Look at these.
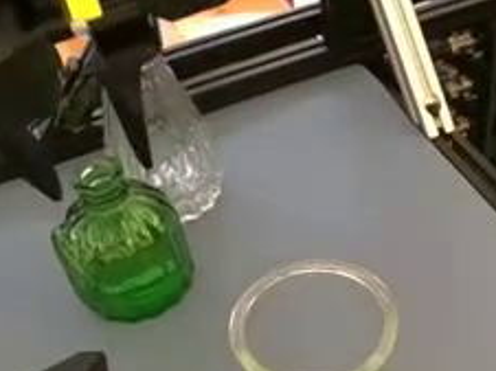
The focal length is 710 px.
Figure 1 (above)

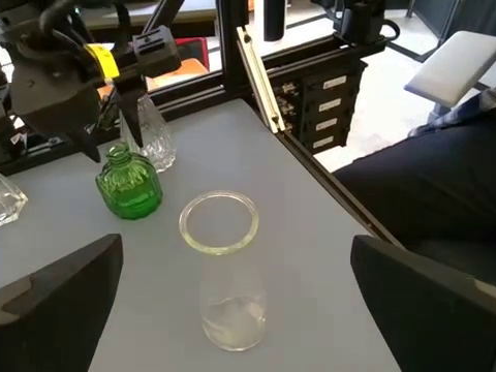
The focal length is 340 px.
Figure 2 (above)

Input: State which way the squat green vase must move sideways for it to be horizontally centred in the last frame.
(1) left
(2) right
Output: 2
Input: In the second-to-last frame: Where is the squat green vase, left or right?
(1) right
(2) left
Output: 2
